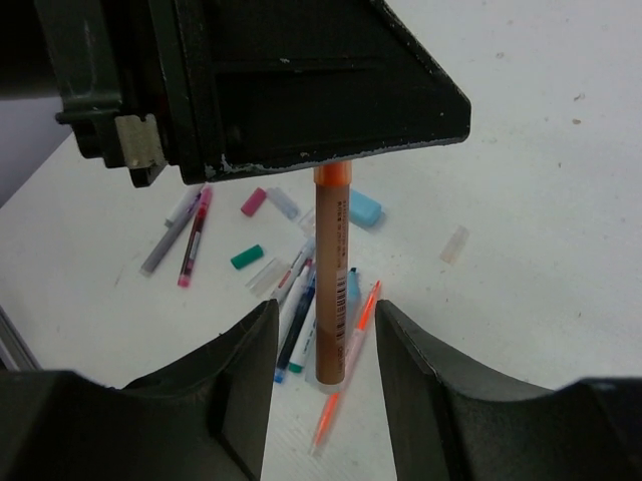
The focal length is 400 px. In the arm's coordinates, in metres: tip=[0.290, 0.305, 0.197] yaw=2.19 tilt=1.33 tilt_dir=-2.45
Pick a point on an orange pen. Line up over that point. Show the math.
Orange pen: pixel (332, 261)
Where the gripper would land: (325, 294)
Gap right in the picture ≈ 0.008 m
Gap up in the picture ≈ 0.005 m
Picture right, in the arm's axes = (cos(yaw), sin(yaw)) = (cos(2.19), sin(2.19)) = (-0.580, 0.814)
Picture up, in the arm's axes = (-sin(yaw), cos(yaw)) = (-0.814, -0.580)
Move = gap right · picture right + gap up · picture up = 0.008 · (-0.580, 0.814) + 0.005 · (-0.814, -0.580) = (-0.009, 0.004) m
Target = tip + move = (0.290, 0.305) + (-0.009, 0.004) = (0.281, 0.309) m
Length of the move = √((-0.009)² + 0.004²) = 0.010 m
Lined up to begin with (within 0.02 m)? 0.010 < 0.02, so yes
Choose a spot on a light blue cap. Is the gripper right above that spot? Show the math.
Light blue cap: pixel (364, 207)
Where the gripper would land: (325, 294)
Gap right in the picture ≈ -0.016 m (as if seen from straight overhead; perspective puts the point's pixel right of the landing spot)
Gap up in the picture ≈ 0.136 m
Picture right, in the arm's axes = (cos(yaw), sin(yaw)) = (cos(2.19), sin(2.19)) = (-0.580, 0.814)
Picture up, in the arm's axes = (-sin(yaw), cos(yaw)) = (-0.814, -0.580)
Move = gap right · picture right + gap up · picture up = -0.016 · (-0.580, 0.814) + 0.136 · (-0.814, -0.580) = (-0.101, -0.092) m
Target = tip + move = (0.290, 0.305) + (-0.101, -0.092) = (0.189, 0.213) m
Length of the move = √((-0.101)² + (-0.092)²) = 0.137 m
Lined up (within 0.02 m)? 0.137 ≥ 0.02, so no
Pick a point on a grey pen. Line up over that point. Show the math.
Grey pen: pixel (171, 231)
Where the gripper would land: (325, 294)
Gap right in the picture ≈ -0.226 m
Gap up in the picture ≈ 0.145 m
Picture right, in the arm's axes = (cos(yaw), sin(yaw)) = (cos(2.19), sin(2.19)) = (-0.580, 0.814)
Picture up, in the arm's axes = (-sin(yaw), cos(yaw)) = (-0.814, -0.580)
Move = gap right · picture right + gap up · picture up = -0.226 · (-0.580, 0.814) + 0.145 · (-0.814, -0.580) = (0.013, -0.268) m
Target = tip + move = (0.290, 0.305) + (0.013, -0.268) = (0.303, 0.037) m
Length of the move = √(0.013² + (-0.268)²) = 0.268 m
Lined up to begin with (within 0.02 m)? 0.268 ≥ 0.02, so no
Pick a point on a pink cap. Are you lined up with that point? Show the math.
Pink cap: pixel (253, 201)
Where the gripper would land: (325, 294)
Gap right in the picture ≈ -0.133 m
Gap up in the picture ≈ 0.167 m
Picture right, in the arm's axes = (cos(yaw), sin(yaw)) = (cos(2.19), sin(2.19)) = (-0.580, 0.814)
Picture up, in the arm's axes = (-sin(yaw), cos(yaw)) = (-0.814, -0.580)
Move = gap right · picture right + gap up · picture up = -0.133 · (-0.580, 0.814) + 0.167 · (-0.814, -0.580) = (-0.059, -0.205) m
Target = tip + move = (0.290, 0.305) + (-0.059, -0.205) = (0.231, 0.100) m
Length of the move = √((-0.059)² + (-0.205)²) = 0.213 m
Lined up (within 0.02 m)? 0.213 ≥ 0.02, so no
